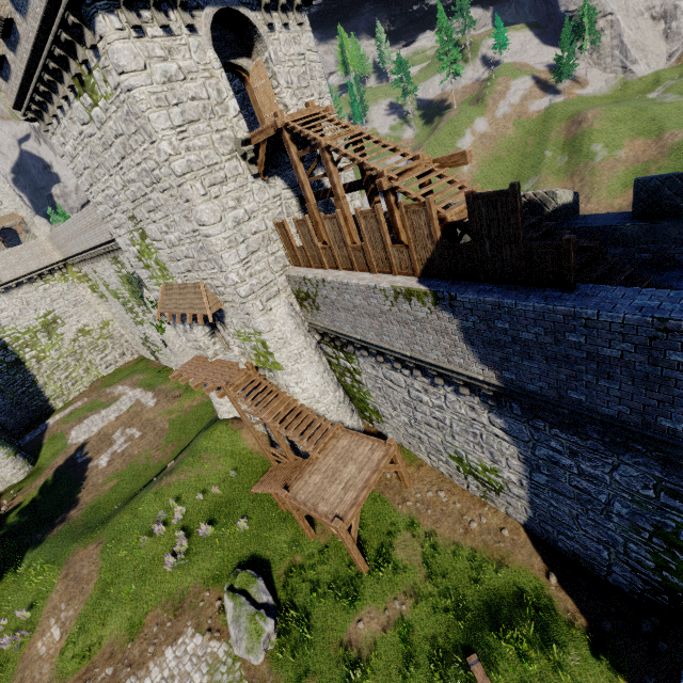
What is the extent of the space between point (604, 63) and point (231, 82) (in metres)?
76.0

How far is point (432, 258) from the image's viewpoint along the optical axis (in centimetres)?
920

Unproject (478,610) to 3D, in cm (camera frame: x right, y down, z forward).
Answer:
(455, 894, 1134)

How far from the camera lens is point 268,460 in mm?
20656

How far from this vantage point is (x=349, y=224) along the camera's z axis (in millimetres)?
12438

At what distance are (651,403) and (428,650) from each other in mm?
10573

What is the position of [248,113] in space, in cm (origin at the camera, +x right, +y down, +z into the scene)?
(-514, -1253, 1878)

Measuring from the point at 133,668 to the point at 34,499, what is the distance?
61.2 feet

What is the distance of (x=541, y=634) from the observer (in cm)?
1025

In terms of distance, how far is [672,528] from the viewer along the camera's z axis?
7887 millimetres

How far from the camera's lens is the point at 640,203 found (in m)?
8.16

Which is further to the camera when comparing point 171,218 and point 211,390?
point 211,390

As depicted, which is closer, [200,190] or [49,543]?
[200,190]

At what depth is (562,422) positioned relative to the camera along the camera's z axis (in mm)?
8484

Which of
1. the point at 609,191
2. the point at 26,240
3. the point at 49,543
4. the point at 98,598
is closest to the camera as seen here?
the point at 98,598

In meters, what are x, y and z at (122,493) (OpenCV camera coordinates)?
(-14.82, 10.28, 23.08)

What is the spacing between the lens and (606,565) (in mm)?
10359

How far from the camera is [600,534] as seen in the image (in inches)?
387

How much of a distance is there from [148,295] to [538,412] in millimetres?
29789

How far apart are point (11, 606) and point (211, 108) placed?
25477 mm

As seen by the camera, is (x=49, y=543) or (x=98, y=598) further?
(x=49, y=543)

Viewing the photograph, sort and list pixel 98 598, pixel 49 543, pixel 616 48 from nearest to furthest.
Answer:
pixel 98 598 → pixel 49 543 → pixel 616 48

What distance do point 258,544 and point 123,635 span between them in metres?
6.47
